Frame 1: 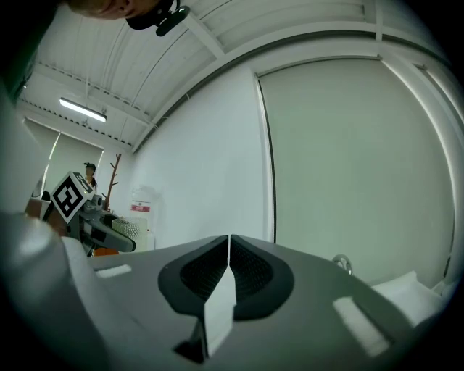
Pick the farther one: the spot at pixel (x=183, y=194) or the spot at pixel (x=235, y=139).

I think the spot at pixel (x=183, y=194).

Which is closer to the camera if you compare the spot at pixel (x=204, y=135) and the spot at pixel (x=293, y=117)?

The spot at pixel (x=293, y=117) sits closer.

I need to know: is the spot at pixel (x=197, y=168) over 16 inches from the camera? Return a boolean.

True

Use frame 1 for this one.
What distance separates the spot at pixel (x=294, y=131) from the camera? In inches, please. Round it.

Somewhere near 22 inches.

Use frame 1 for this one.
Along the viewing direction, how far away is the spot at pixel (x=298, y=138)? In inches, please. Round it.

Depth: 21 inches.

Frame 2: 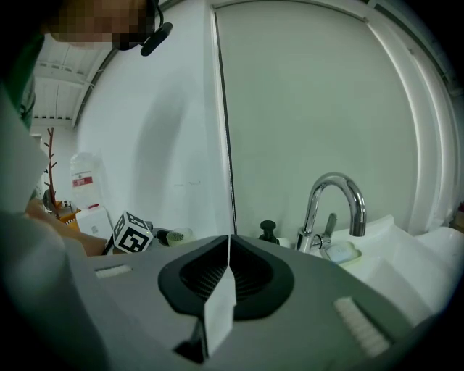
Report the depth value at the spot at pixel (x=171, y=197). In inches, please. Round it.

It's 15 inches away.

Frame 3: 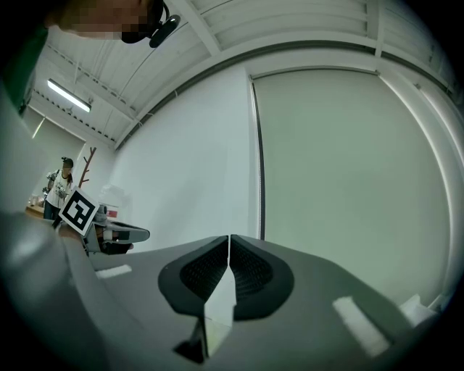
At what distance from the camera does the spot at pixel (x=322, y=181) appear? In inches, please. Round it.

Maybe 14 inches.

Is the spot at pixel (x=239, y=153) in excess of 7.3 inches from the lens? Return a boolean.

True

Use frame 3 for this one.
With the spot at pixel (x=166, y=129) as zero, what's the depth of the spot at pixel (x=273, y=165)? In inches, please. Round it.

Approximately -18 inches.

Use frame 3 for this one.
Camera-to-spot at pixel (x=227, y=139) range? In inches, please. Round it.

Around 19 inches.

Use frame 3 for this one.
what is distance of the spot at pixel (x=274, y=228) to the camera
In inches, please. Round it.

Its depth is about 15 inches.

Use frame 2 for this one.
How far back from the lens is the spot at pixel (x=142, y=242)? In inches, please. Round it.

It's about 7 inches away.

